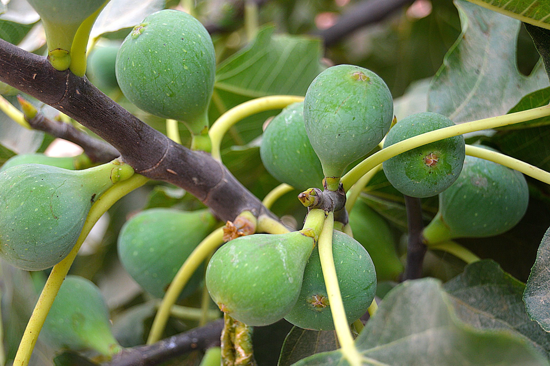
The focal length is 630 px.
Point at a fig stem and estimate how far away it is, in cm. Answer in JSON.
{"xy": [183, 281], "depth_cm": 30.1}
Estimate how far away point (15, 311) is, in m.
0.36
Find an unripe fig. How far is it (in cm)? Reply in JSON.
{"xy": [169, 68], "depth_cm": 24.4}
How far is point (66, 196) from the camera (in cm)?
23.3
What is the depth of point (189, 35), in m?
0.25
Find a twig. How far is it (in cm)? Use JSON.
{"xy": [75, 137], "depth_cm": 30.7}
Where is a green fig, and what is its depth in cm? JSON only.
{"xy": [345, 117], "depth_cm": 22.0}
